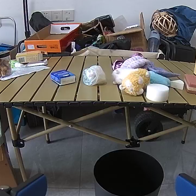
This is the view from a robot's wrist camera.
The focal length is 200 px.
Question: In the real world, how wide is the white foam disc located at x=156, y=92?
Options: 0.061 meters | 0.090 meters
Answer: 0.061 meters

